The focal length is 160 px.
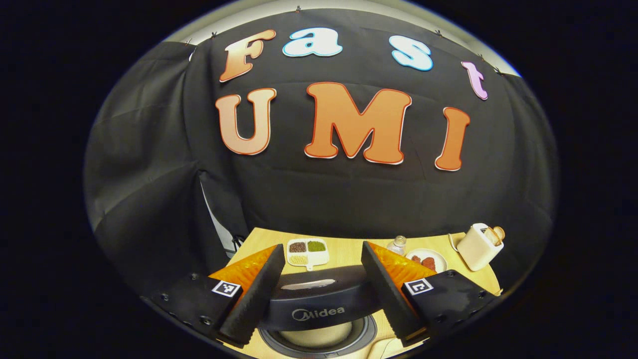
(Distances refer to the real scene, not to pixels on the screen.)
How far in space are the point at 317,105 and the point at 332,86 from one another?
0.305 feet

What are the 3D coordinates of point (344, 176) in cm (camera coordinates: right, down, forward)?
(8.8, -2.4, 58.0)

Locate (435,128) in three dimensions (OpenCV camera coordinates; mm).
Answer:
(438, -230, 453)

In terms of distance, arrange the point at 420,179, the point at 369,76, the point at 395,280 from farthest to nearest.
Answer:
1. the point at 420,179
2. the point at 369,76
3. the point at 395,280

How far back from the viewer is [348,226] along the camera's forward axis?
0.676 m

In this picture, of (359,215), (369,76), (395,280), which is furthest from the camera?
(359,215)

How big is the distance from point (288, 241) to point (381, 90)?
760mm

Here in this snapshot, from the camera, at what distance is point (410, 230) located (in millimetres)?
653

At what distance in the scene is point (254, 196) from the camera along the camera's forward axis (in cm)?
72.5

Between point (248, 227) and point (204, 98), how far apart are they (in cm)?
90.4

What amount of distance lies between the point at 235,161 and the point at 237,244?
2.376ft

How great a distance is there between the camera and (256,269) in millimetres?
94

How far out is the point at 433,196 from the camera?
57.0 centimetres

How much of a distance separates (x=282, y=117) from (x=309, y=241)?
557 millimetres

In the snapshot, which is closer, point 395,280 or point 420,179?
point 395,280

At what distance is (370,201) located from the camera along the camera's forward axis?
61.1 cm

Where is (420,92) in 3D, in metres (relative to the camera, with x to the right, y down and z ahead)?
(0.364, -0.369, 0.404)

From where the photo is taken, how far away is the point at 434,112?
427 millimetres

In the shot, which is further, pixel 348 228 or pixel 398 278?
pixel 348 228

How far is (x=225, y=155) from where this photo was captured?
67.3 centimetres

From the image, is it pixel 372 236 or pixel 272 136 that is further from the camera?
pixel 372 236

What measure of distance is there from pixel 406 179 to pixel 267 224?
0.706 metres

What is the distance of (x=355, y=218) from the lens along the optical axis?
65.3 centimetres
